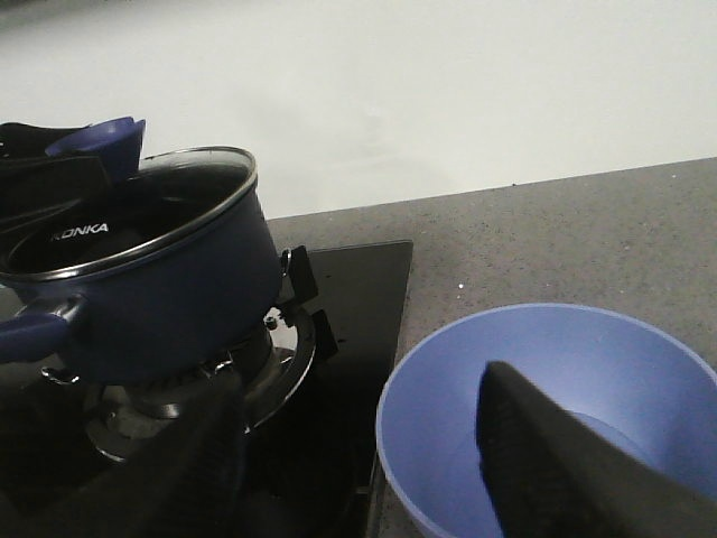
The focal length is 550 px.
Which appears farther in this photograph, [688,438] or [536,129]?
[536,129]

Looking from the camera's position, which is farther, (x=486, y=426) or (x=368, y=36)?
(x=368, y=36)

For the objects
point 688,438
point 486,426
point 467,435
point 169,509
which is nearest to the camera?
point 169,509

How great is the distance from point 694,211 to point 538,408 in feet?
1.535

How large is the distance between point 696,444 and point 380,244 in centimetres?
34.3

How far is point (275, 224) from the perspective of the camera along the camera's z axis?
65.4 cm

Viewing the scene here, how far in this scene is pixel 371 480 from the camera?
1.028ft

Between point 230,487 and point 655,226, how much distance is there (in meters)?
0.464

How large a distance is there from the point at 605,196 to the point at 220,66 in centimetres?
41.4

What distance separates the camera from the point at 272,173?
0.641 meters

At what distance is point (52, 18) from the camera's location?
23.14 inches

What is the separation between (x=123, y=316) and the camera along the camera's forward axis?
30.9cm

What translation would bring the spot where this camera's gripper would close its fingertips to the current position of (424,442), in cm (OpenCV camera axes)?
(3.2, 6.7, 17.7)

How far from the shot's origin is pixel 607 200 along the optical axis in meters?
0.526

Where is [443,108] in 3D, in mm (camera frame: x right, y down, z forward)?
(83, -154, 569)

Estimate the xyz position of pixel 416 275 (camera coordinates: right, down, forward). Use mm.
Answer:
(48, 16, 494)

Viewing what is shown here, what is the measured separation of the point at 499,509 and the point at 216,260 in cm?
25.1

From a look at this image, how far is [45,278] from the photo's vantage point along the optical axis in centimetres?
29.9

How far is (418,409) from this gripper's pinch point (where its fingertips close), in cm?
18.7

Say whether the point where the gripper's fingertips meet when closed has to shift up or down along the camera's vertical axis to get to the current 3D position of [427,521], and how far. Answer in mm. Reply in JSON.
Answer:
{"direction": "down", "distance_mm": 68}

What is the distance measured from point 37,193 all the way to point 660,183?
51.8 centimetres

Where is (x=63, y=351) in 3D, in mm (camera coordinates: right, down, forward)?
(-176, 55, 326)

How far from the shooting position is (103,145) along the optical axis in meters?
0.336

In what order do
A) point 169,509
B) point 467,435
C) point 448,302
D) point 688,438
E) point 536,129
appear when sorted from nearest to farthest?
point 169,509
point 688,438
point 467,435
point 448,302
point 536,129

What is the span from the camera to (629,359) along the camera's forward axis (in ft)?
0.916

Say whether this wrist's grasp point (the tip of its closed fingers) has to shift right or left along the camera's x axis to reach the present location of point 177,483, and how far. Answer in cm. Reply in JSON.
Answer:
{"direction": "left", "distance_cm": 2.6}

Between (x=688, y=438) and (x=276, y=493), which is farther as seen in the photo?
(x=276, y=493)
